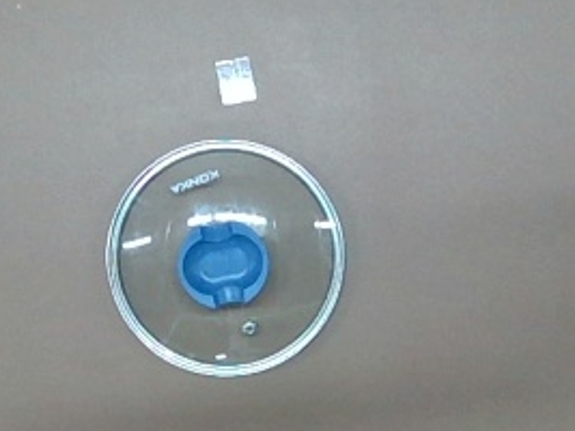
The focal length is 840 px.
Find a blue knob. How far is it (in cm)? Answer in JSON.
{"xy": [222, 259], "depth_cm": 57.3}
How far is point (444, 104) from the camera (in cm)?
60.0
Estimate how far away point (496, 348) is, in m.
0.619
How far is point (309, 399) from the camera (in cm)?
62.6
